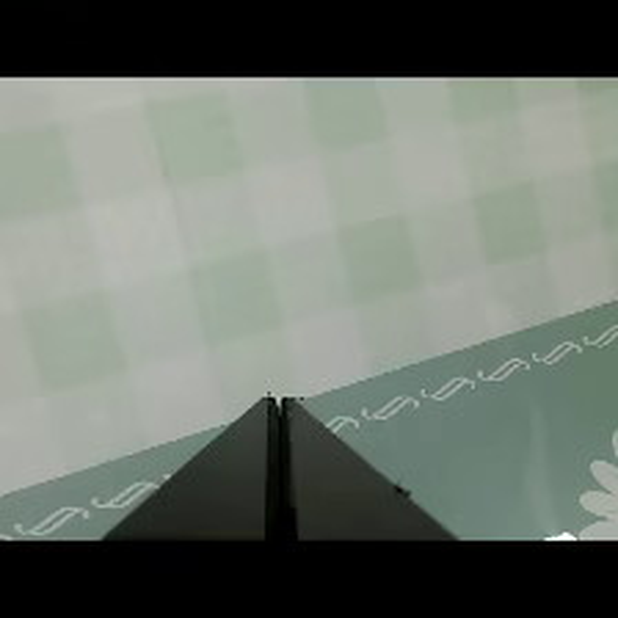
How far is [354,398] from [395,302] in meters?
0.05

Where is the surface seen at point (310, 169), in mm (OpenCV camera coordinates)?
(11, -74, 327)

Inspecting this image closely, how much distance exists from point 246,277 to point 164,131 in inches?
3.07

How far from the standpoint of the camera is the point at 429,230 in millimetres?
346

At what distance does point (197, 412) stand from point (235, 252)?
79 mm

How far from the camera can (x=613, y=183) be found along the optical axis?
37.5cm

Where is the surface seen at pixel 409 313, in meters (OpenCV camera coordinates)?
(0.064, -0.004, 0.346)

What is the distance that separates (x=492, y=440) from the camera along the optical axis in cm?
36.3

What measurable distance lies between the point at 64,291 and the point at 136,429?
72 millimetres

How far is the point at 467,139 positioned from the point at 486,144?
1.2 cm

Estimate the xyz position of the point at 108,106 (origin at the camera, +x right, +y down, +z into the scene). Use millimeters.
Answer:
(-81, -97, 300)

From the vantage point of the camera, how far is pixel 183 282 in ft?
1.03

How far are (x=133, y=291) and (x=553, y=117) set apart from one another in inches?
9.61

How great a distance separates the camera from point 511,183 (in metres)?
0.36

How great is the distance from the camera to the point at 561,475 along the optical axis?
1.232ft

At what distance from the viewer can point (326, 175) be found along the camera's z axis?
329 millimetres

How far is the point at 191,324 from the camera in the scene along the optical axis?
316 millimetres

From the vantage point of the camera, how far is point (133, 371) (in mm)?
310
